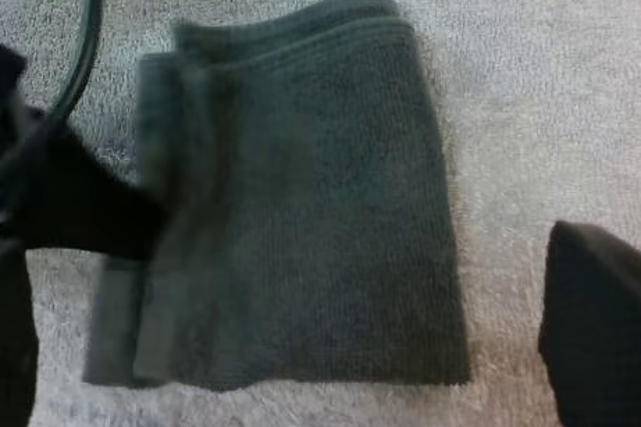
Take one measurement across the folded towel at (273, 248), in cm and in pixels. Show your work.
Actual span ≈ 16.1 cm
Edges: (268, 19), (277, 378)
Span in pixels = sqrt((277 - 268)^2 + (378 - 19)^2) = 359 px
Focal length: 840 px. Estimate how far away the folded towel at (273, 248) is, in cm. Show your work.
Depth = focal length * actual span / span in pixels = 840 * 16.1 / 359 = 37.7 cm
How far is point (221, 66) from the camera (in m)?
0.394
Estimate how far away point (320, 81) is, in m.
0.379
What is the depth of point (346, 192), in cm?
35.7
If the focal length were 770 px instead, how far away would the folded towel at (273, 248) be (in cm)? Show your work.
Depth = focal length * actual span / span in pixels = 770 * 16.1 / 359 = 34.5 cm
